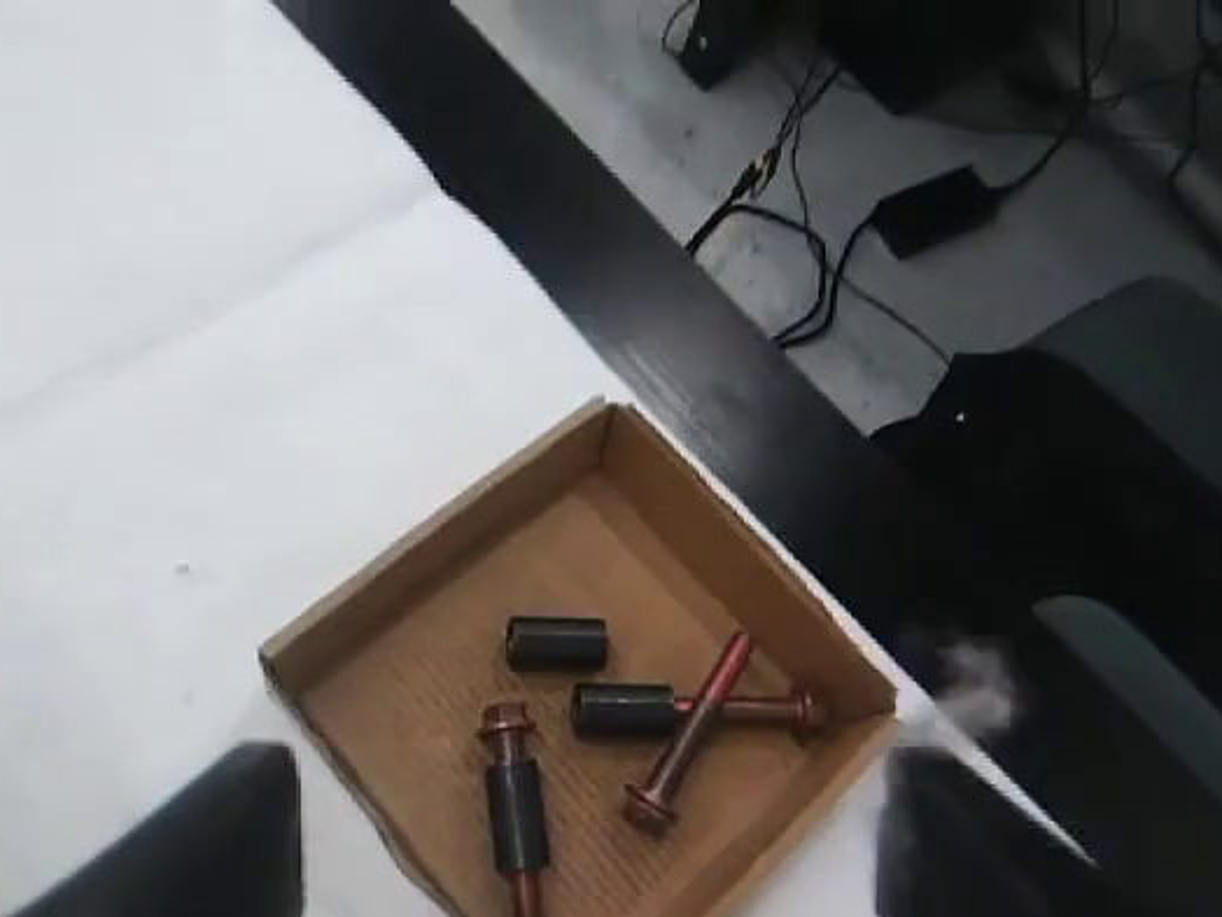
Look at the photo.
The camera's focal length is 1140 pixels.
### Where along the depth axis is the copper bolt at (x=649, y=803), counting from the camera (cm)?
38.8 centimeters

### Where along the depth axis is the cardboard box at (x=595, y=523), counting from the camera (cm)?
44.5 centimeters

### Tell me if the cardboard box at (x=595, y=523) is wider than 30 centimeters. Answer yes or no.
No

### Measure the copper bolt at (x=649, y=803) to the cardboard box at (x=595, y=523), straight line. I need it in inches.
4.4 inches

